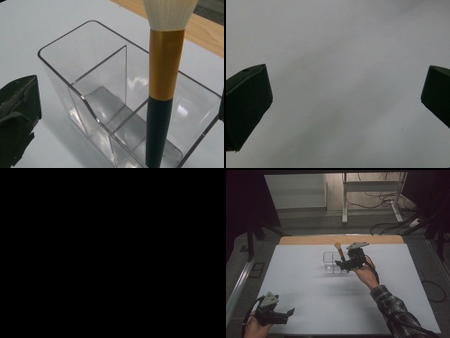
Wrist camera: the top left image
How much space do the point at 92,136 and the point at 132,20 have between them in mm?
231

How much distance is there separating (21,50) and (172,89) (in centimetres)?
26.0

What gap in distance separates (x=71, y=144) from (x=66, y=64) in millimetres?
89

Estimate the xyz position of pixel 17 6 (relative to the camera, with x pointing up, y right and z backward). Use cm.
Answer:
(15.5, -18.9, -38.2)

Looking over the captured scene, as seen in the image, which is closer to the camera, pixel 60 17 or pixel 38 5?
pixel 60 17

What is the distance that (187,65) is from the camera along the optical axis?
26.9 centimetres

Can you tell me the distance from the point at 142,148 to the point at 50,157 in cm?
9.5

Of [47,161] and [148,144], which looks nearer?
[148,144]

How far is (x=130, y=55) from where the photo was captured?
0.163 meters

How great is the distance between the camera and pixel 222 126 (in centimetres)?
21.5

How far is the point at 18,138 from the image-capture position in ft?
0.238

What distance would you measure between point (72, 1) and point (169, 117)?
1.094 ft

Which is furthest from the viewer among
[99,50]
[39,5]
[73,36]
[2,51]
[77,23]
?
[39,5]

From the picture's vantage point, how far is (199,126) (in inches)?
6.06

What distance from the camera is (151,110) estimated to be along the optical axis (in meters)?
0.137

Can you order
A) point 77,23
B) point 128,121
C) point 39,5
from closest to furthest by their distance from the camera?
point 128,121 < point 77,23 < point 39,5

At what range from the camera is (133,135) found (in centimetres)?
20.7

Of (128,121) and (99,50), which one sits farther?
(99,50)

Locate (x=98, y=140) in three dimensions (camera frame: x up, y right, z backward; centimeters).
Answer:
(-5.1, -1.2, -18.0)

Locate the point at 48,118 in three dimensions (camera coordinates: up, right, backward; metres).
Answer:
(-0.040, -0.075, -0.232)

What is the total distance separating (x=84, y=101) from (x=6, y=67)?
0.698 feet

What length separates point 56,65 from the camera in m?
0.172

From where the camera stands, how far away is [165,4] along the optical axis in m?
0.101
